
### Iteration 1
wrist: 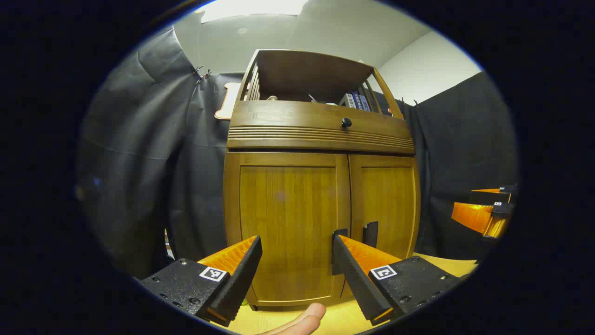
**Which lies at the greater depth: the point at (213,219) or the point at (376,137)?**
the point at (213,219)

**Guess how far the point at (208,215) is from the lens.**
approx. 580 millimetres


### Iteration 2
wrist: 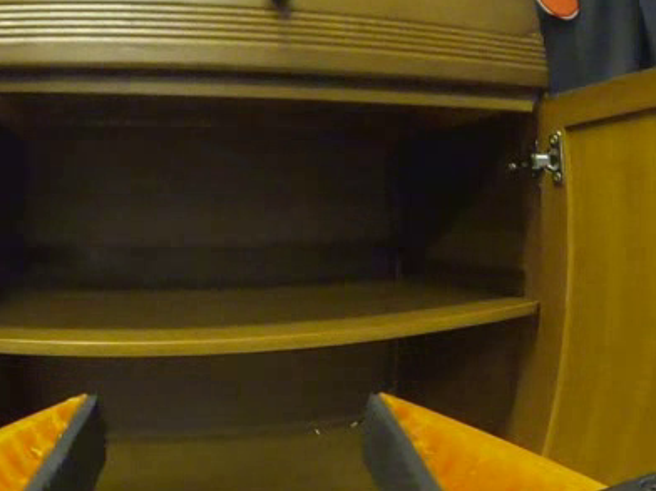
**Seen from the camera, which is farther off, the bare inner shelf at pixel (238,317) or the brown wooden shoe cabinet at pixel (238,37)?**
the bare inner shelf

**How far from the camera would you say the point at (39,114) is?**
approx. 440 millimetres

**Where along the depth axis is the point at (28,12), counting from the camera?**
approx. 303 millimetres

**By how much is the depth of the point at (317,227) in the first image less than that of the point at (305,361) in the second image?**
470 millimetres

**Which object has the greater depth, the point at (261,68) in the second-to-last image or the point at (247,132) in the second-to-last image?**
the point at (261,68) in the second-to-last image

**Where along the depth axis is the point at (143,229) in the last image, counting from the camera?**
approx. 664 millimetres

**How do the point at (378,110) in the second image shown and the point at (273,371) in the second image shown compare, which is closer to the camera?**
the point at (378,110) in the second image shown

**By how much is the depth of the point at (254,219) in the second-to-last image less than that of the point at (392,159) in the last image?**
485 millimetres

